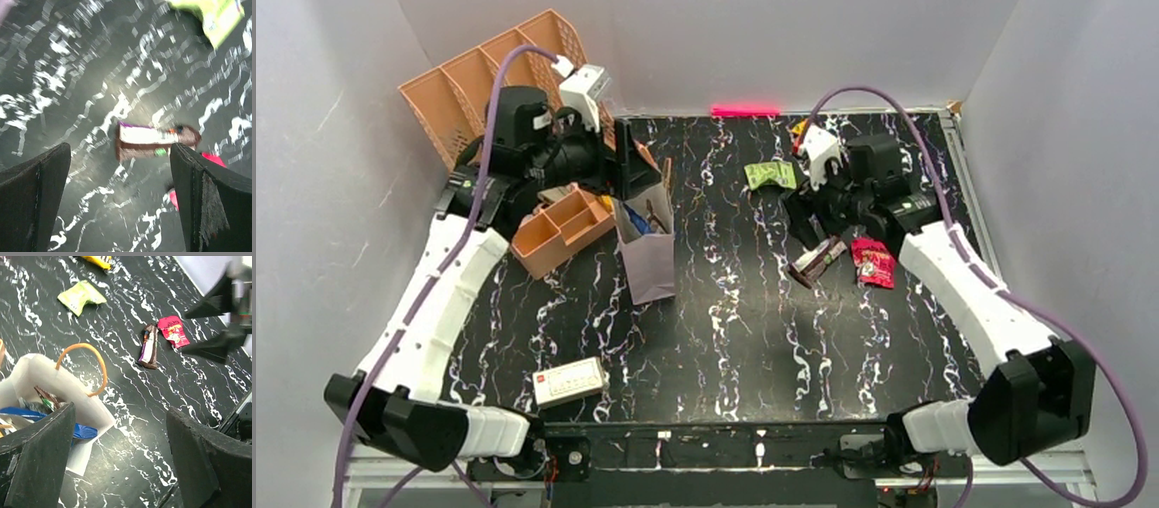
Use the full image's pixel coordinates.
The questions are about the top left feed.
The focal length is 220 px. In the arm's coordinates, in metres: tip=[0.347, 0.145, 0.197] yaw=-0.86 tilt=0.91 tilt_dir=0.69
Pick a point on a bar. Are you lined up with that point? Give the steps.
Bar: at (157, 140)
Where the gripper would land, going straight down: (119, 136)
Offset right in the picture ~ 0.053 m
Offset up in the picture ~ -0.005 m
Picture right, in the arm's axes = (cos(yaw), sin(yaw)) = (cos(-0.86), sin(-0.86)) = (0.652, -0.758)
Picture up, in the arm's axes = (-sin(yaw), cos(yaw)) = (0.758, 0.652)
Move = offset right * picture right + offset up * picture up = 0.053 * (0.652, -0.758) + (-0.005) * (0.758, 0.652) = (0.031, -0.043) m
New position = tip + move = (0.347, 0.145) + (0.031, -0.043) = (0.378, 0.102) m
Length of the move = sqrt(0.031**2 + (-0.043)**2) = 0.053 m
Lined up (within 0.02 m)? 0.053 >= 0.02, so no
